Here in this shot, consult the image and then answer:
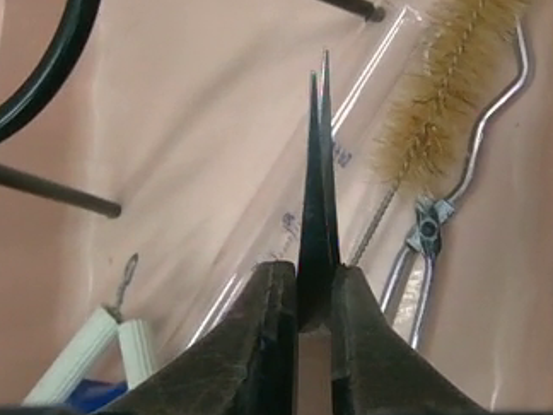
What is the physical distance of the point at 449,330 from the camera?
0.775ft

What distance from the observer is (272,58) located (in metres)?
0.25

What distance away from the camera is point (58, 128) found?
267mm

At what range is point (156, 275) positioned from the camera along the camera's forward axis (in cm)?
27.2

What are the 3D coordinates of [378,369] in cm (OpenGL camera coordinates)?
(1.3, -2.0, -9.0)

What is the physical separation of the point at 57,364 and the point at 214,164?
83mm

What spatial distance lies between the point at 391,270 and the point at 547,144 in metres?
0.06

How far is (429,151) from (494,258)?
0.04 m

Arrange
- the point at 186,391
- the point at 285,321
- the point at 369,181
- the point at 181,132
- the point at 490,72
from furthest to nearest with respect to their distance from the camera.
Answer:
the point at 181,132
the point at 369,181
the point at 490,72
the point at 285,321
the point at 186,391

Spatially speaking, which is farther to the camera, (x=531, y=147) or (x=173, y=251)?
(x=173, y=251)

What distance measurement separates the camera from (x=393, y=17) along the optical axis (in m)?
0.24

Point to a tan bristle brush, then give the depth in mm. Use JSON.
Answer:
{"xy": [465, 48], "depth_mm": 218}

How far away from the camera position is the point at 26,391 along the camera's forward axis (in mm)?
269

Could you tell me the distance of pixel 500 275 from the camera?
0.23m

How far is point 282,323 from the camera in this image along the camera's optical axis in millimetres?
119

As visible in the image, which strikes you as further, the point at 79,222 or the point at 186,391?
the point at 79,222

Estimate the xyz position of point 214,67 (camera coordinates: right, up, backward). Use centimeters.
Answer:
(-2.1, 4.9, -26.1)
